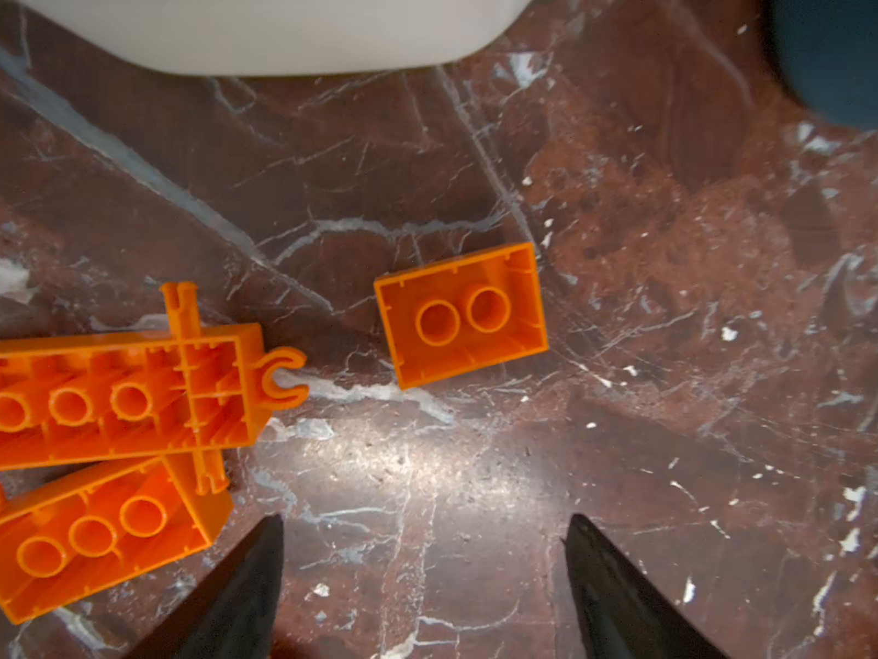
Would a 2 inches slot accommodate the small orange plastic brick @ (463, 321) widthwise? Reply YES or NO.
YES
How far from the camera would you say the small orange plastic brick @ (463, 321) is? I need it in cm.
around 11.5 centimeters
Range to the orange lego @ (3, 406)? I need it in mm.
around 103 millimeters
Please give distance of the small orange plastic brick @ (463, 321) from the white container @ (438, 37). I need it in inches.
around 3.2 inches
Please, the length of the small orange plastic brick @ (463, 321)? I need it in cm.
around 4.8 centimeters
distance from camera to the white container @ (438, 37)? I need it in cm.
around 11.3 centimeters
